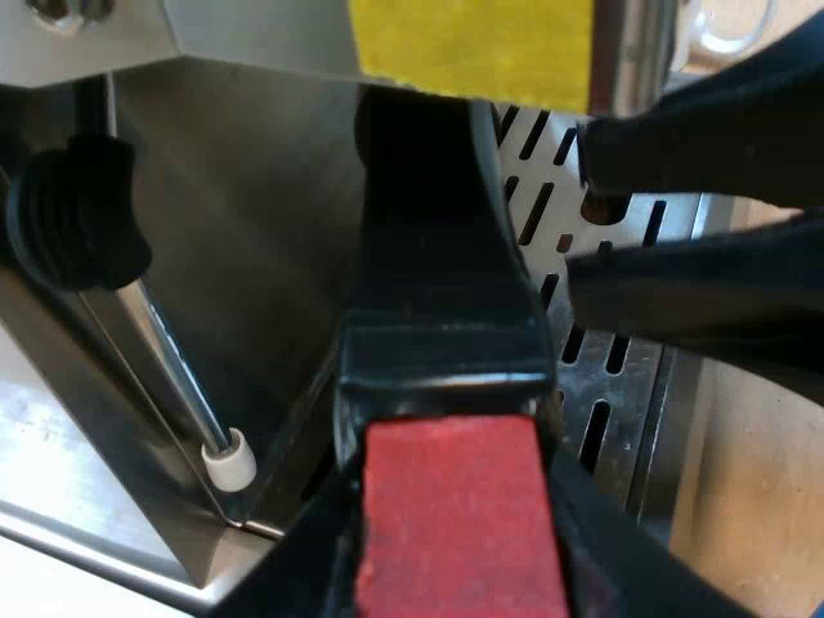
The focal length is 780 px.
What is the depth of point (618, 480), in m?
0.238
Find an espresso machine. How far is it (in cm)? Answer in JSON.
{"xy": [245, 271], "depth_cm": 21.1}
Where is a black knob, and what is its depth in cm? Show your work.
Location: (71, 206)
Edge pixels: (62, 148), (87, 289)
Size in the image = √((87 − 62)² + (289 − 148)²) = 143 px
Actual size ≈ 2.7 cm
Depth = focal length × actual size / size in the image = 780 × 2.7 / 143 = 14.7 cm
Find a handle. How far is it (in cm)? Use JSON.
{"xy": [438, 258], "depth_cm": 10.1}
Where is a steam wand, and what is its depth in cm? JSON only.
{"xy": [229, 461], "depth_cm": 21.2}
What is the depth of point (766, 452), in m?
0.303
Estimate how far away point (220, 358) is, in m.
0.209
